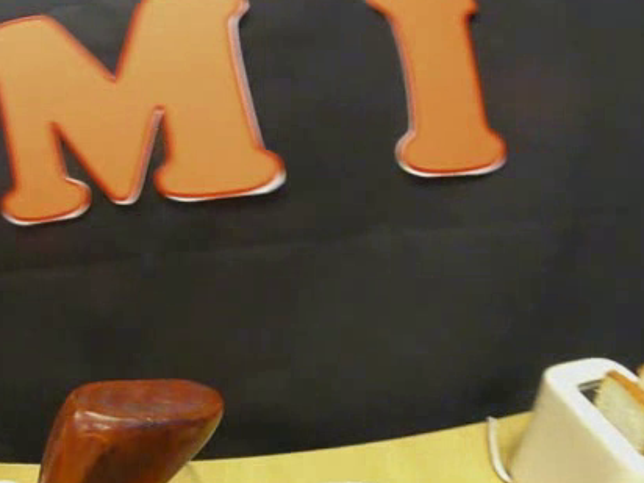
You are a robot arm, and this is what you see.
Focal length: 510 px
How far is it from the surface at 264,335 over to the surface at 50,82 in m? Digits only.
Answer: 0.468
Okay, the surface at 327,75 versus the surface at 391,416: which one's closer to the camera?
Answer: surface at 327,75
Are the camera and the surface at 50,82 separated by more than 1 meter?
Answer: No.
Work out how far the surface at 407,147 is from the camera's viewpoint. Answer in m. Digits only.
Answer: 0.642
